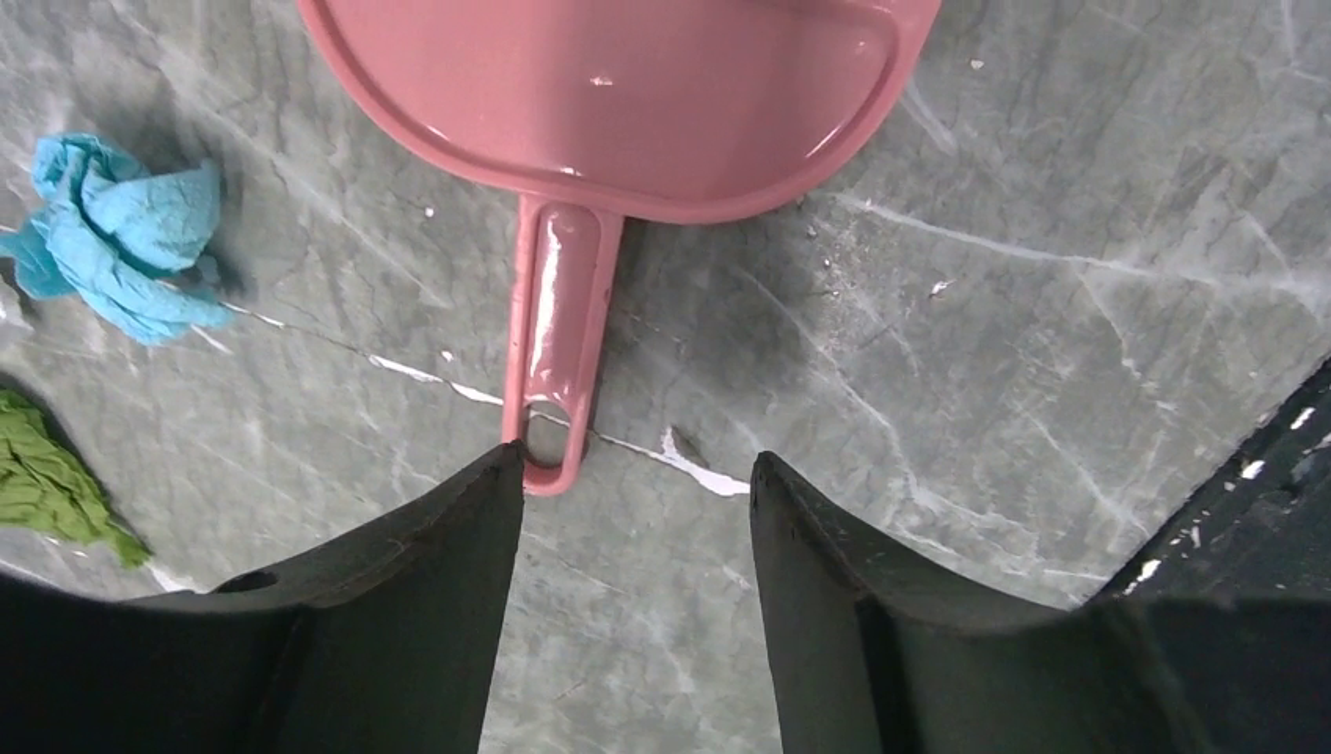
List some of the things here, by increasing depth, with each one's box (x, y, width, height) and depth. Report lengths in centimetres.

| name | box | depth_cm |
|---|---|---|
| pink dustpan | [300, 0, 640, 495] | 13.7 |
| blue crumpled cloth | [0, 134, 232, 210] | 14.0 |

